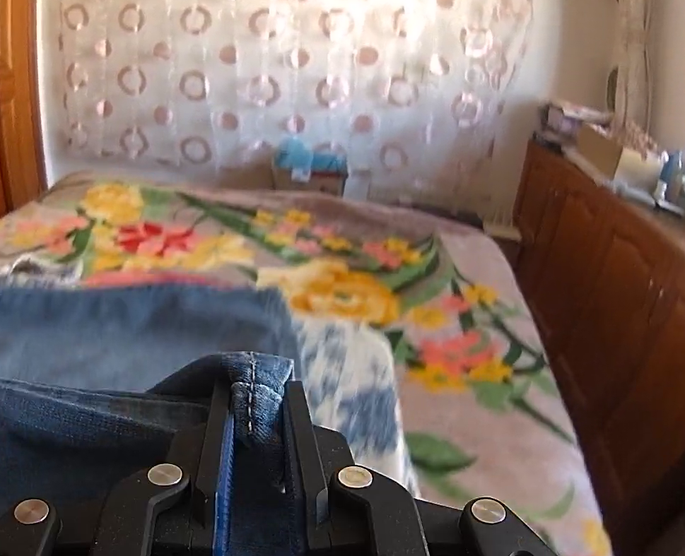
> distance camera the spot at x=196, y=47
66.2 in
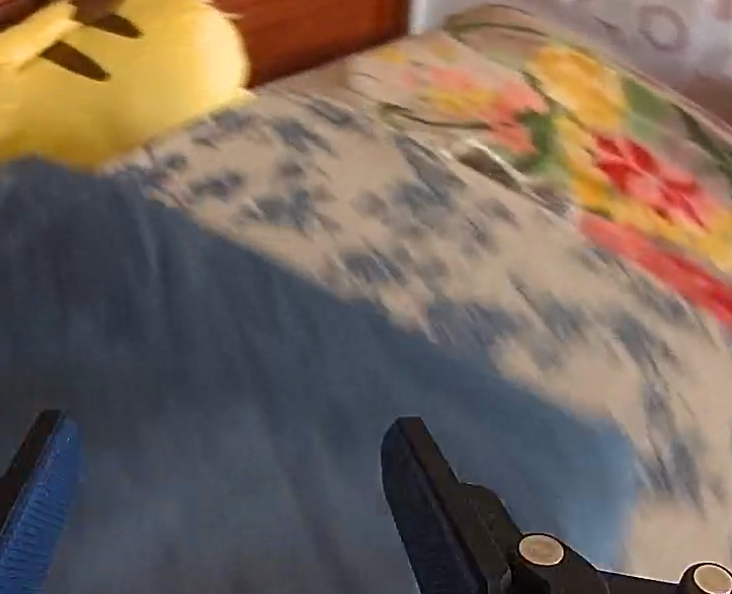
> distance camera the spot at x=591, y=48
45.4 in
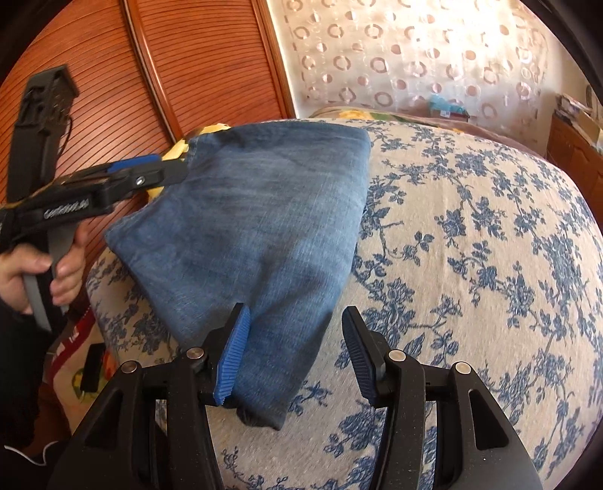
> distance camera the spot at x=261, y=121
41.2 in
